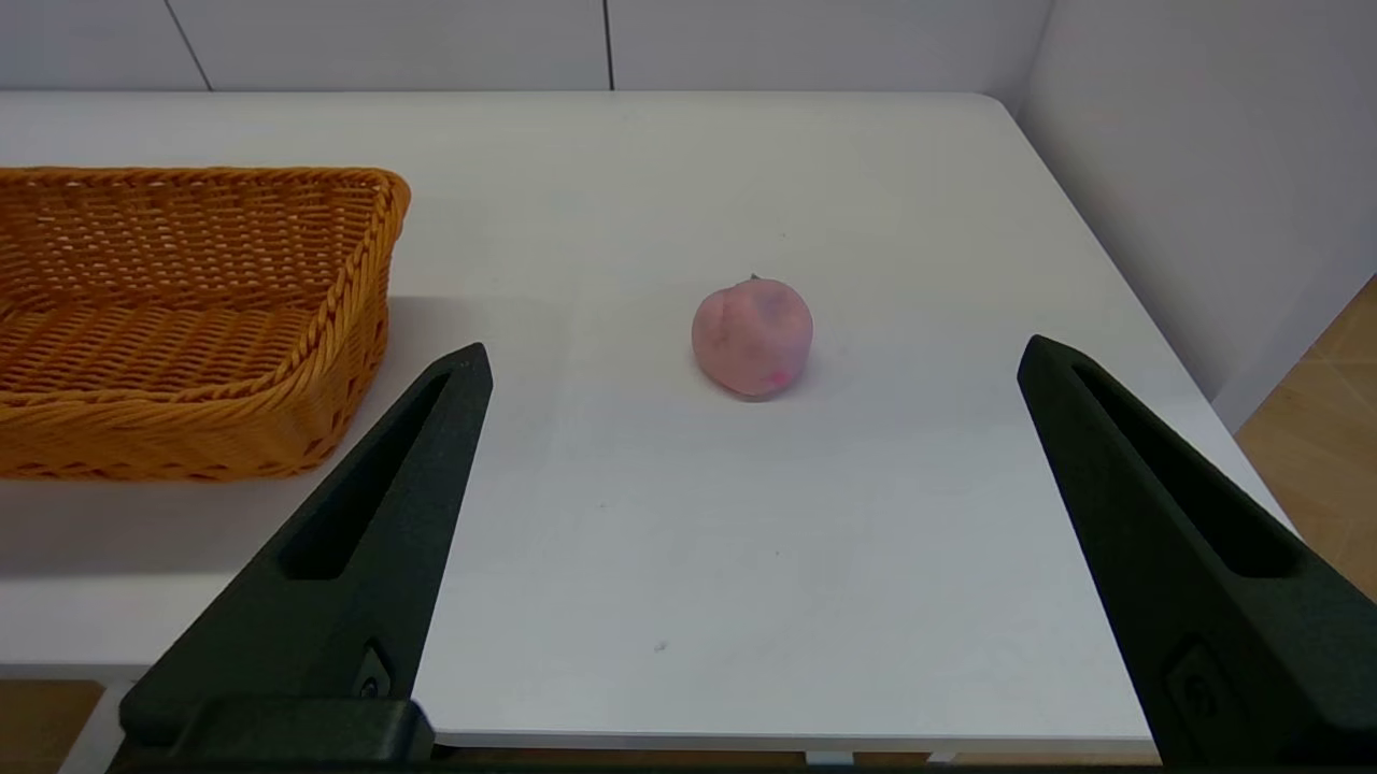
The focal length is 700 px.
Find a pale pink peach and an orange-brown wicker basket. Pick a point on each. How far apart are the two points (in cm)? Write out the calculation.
Pale pink peach: pixel (750, 334), depth ≈ 36.4 cm
Orange-brown wicker basket: pixel (179, 312), depth ≈ 44.3 cm
Difference in the image plane ≈ 36.1 cm
Depth difference = 44.3 - 36.4 = 7.9 cm
Straight-line distance = √(difference in the image plane² + depth difference²) = √(36.1² + 7.9²) = 37.0 cm
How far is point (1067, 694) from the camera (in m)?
0.27
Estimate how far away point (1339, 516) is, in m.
1.20
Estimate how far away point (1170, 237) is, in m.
0.47
